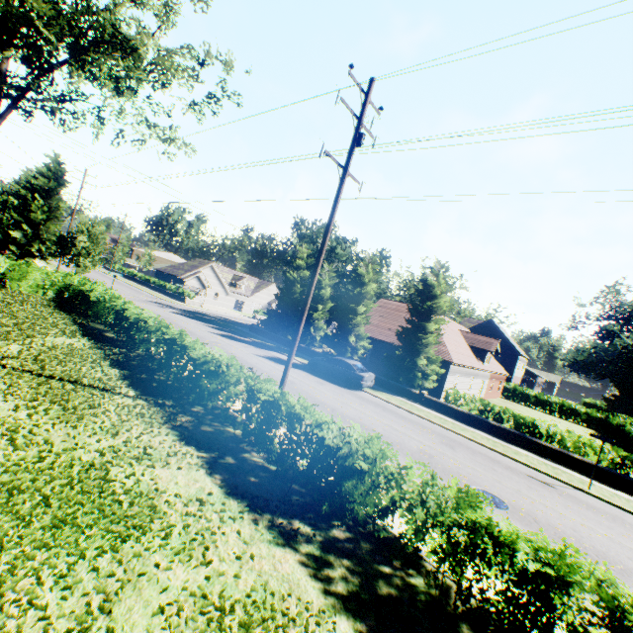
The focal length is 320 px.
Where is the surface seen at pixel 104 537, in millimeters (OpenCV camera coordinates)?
(-3134, 3266, 4676)

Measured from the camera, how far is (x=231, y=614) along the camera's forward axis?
4.17 meters

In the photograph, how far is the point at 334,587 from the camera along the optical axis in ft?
16.6

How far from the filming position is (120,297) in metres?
17.6

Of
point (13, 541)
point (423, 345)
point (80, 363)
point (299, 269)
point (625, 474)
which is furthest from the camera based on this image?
point (299, 269)

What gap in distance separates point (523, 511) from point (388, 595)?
286 inches

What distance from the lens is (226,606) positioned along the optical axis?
417cm

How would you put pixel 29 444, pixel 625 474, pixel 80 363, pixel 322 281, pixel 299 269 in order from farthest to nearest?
pixel 299 269 > pixel 322 281 > pixel 625 474 > pixel 80 363 > pixel 29 444

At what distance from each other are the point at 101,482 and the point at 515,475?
1477cm

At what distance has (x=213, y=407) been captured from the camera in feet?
35.5

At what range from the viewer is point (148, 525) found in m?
5.21

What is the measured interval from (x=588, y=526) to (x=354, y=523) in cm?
900

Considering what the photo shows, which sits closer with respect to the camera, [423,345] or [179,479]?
[179,479]

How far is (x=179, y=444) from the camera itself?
26.0 ft

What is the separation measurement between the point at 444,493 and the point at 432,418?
46.4 feet

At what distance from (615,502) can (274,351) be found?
21.6 m

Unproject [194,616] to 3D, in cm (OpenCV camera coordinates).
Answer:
(-152, 375, 395)

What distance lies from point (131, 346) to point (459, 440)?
667 inches

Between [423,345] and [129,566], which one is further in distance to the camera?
[423,345]

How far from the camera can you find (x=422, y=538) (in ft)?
18.4

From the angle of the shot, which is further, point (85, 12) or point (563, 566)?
point (85, 12)

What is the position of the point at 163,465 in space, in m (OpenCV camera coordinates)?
(-3.29, 3.21, 6.82)

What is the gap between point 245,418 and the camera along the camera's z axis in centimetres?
1052
